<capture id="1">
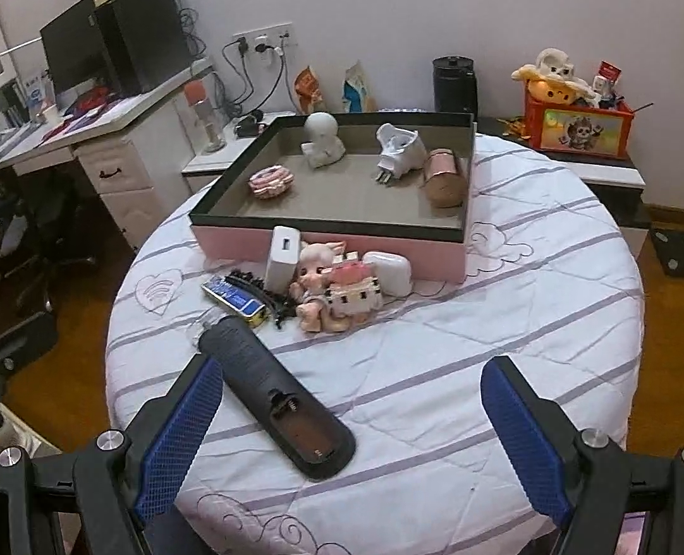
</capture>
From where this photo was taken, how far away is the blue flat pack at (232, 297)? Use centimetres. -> 35.9cm
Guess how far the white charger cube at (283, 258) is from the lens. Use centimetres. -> 32.8cm
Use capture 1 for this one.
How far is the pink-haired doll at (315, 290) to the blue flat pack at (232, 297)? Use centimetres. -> 9.1cm
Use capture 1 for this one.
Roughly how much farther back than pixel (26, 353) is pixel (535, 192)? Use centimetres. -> 26.8cm
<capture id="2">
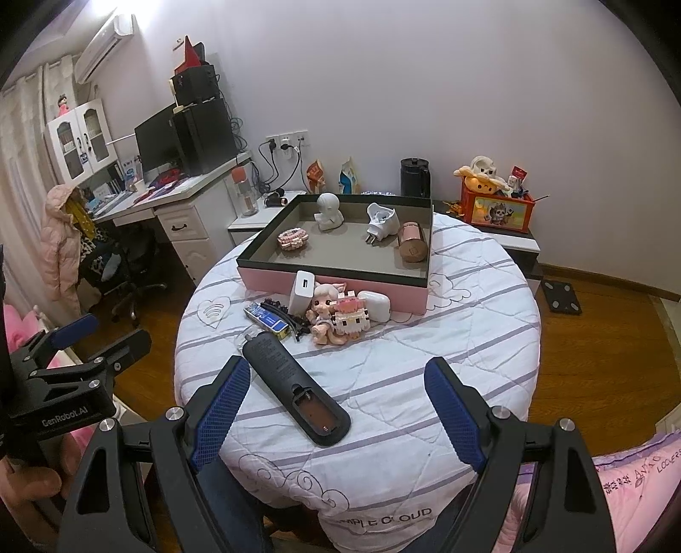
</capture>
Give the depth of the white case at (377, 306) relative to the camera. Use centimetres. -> 31.6cm
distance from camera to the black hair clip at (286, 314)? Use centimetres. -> 35.7cm
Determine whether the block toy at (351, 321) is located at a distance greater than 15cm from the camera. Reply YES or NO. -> YES
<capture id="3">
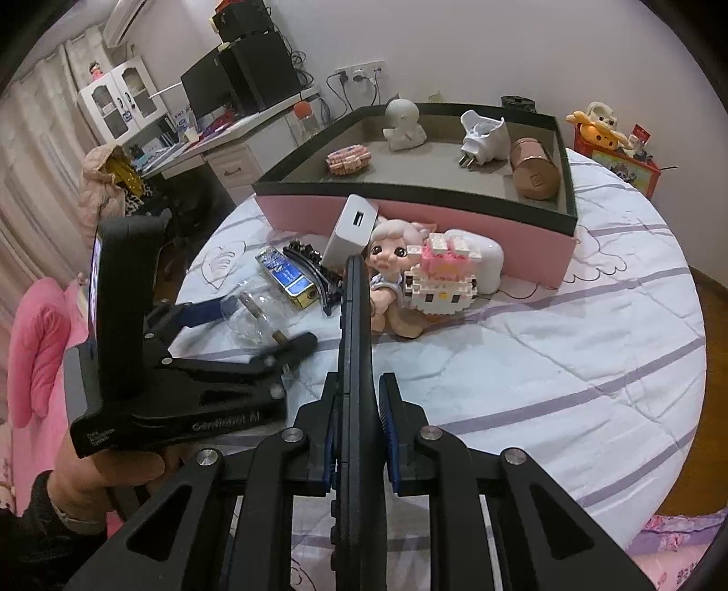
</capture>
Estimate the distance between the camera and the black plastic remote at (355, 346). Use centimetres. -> 10.4cm
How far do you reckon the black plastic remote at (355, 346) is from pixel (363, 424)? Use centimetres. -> 3.1cm
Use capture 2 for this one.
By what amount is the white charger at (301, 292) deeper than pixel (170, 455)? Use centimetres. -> 27.0cm
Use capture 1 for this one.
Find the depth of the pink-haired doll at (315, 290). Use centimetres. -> 32.0cm
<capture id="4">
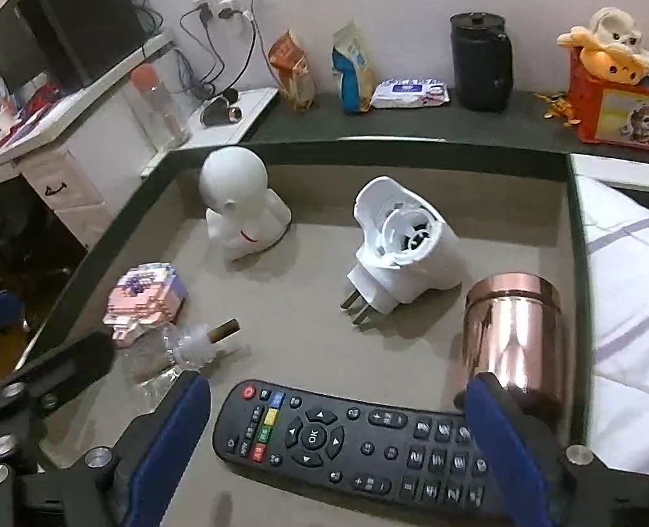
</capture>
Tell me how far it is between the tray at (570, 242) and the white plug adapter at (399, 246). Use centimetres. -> 8.6cm
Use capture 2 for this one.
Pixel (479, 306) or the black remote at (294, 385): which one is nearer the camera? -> the black remote at (294, 385)
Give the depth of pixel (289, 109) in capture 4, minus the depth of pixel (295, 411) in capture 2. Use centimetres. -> 82.1cm
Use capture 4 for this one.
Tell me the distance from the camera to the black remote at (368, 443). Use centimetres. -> 15.1cm
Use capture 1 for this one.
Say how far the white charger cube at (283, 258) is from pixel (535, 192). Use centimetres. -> 29.0cm
